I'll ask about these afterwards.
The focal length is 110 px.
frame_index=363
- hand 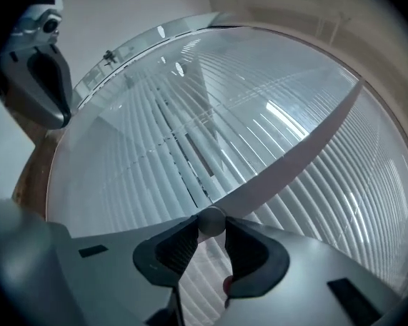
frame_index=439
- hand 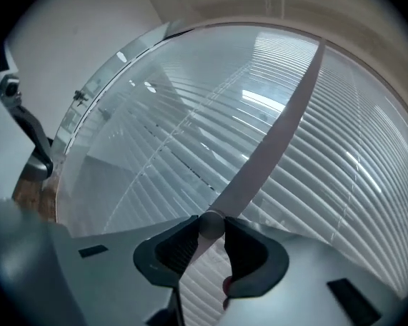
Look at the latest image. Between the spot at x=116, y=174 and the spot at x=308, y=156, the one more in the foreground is the spot at x=308, y=156.
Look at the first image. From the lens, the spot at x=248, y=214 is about 111 mm away.
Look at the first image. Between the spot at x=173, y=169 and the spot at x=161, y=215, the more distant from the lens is the spot at x=173, y=169.
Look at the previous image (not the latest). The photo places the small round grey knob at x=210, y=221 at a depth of 108 mm.
